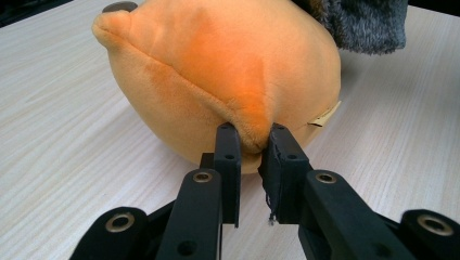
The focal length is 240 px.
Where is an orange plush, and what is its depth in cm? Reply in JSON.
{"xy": [219, 62], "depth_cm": 11.1}
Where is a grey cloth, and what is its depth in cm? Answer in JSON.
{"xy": [362, 23], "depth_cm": 16.6}
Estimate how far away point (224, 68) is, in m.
0.112
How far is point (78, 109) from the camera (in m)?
0.213
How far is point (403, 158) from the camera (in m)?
0.178
